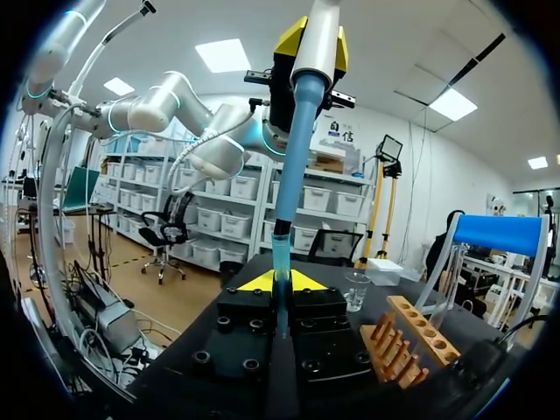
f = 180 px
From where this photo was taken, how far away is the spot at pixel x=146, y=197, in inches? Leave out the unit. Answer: 80.7
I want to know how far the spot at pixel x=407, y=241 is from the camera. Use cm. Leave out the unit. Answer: 222.0
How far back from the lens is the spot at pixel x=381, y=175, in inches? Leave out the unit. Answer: 68.0
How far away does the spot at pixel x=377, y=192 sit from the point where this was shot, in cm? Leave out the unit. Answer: 169.2
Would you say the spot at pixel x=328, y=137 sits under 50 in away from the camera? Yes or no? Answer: no
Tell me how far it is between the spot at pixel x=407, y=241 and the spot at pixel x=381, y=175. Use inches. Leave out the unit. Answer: 49.5
